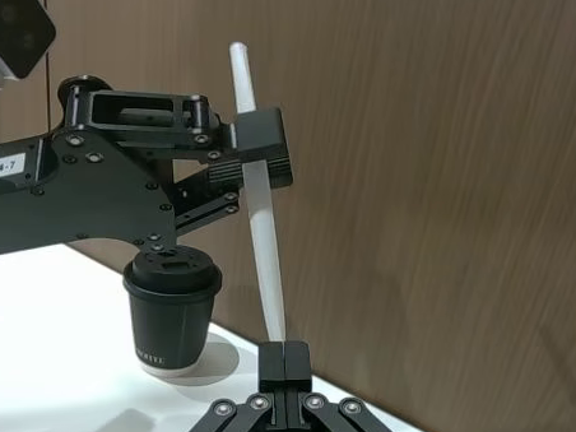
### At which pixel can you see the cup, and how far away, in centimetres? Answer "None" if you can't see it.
<171, 323>, 42 centimetres

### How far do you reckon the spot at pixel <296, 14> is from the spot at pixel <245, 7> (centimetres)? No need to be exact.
The distance from the spot at pixel <296, 14> to the spot at pixel <245, 7> is 5 centimetres.

